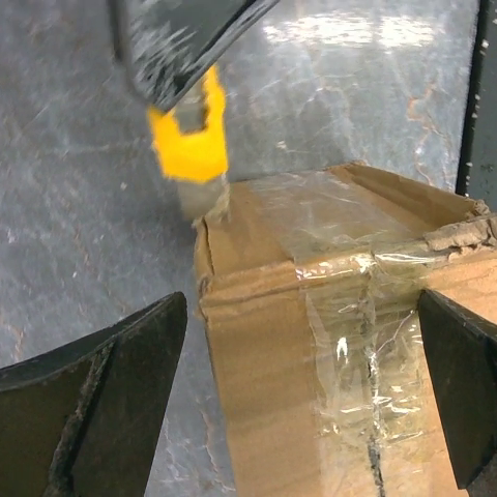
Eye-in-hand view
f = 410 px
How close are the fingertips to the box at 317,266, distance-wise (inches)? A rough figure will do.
roughly 1 in
